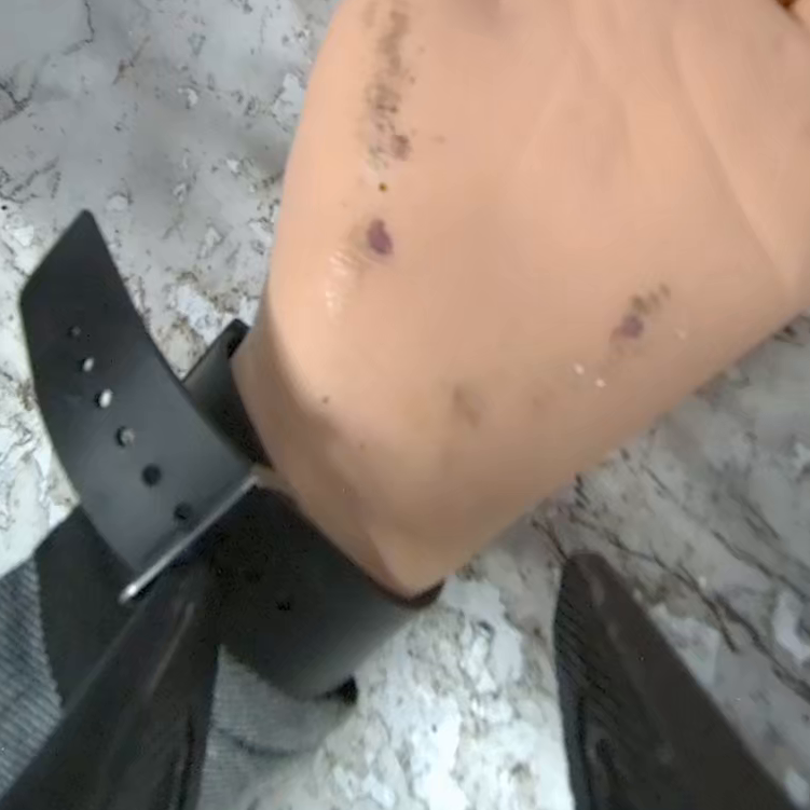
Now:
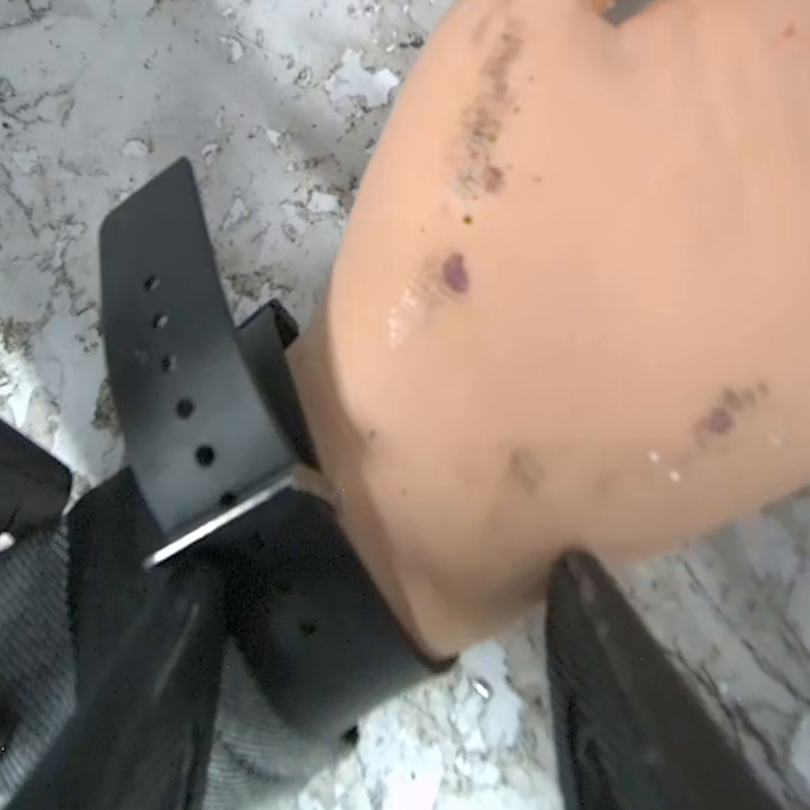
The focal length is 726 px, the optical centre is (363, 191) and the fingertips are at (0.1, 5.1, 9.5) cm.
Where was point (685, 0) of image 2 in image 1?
out of view
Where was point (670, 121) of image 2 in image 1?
[551, 65]
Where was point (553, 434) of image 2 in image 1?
[487, 365]
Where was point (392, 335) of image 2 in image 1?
[329, 306]
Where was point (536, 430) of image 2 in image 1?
[472, 365]
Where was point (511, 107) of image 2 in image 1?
[407, 78]
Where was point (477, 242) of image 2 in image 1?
[393, 206]
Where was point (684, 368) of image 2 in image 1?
[594, 284]
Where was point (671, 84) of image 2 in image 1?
[549, 32]
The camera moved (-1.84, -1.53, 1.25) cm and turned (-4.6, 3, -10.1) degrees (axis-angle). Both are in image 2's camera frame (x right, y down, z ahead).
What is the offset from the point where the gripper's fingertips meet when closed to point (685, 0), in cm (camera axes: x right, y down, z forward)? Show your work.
Match in image 1: out of view, so can't triangulate
Depth ≈ 10.9 cm
Right of the camera ≈ 4.8 cm
Down from the camera ≈ -2.7 cm
From the fingertips = (right, down, depth) - fingertips = (4.8, -2.7, 10.9) - (0.1, 5.1, 9.5) = (4.7, -7.8, 1.4) cm
Between the fingers? no
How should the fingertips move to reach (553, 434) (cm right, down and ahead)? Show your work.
Match in image 1: (487, 365)
Lens distortion: small
Corrected for the turn = (487, 365) rotated by (4.6, -3, 10.1) degrees = (420, 319)
Shift in x = 420 - 553 = -133 px
Pixels from centre = 420 - 363 = 57 px
Depth = (focal length × move right - pixels from centre × move ahead) / shift = (726 × (-1.84) - 57 × 1.25) / (-133) = (-1335.84 - 71.25) / (-133) = -1407.09 / (-133) = 10.6 cm
Right of the camera ≈ 2.8 cm
Down from the camera ≈ 3.3 cm
From the fingertips = (right, down, depth) - fingertips = (2.8, 3.3, 10.6) - (0.1, 5.1, 9.5) = (2.7, -1.8, 1.1) cm
Between the fingers? no
